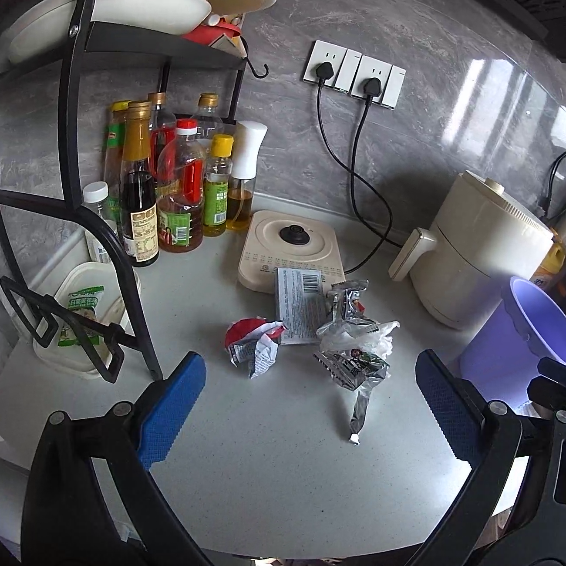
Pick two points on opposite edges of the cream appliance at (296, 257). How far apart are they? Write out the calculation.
Real span ≈ 17.0 cm
Edges: (243, 247), (342, 266)
Span in pixels = √((342 - 243)² + (266 - 247)²) = 101 px
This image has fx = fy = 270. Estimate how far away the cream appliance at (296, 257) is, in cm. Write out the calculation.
Distance from the camera = focal length · real span / span in pixels = 270 · 17.0 / 101 = 45.4 cm
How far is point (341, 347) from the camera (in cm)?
30.0
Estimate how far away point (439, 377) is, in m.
0.09
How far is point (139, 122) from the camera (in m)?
0.24
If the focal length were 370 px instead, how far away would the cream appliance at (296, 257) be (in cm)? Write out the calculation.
Distance from the camera = focal length · real span / span in pixels = 370 · 17.0 / 101 = 62.3 cm
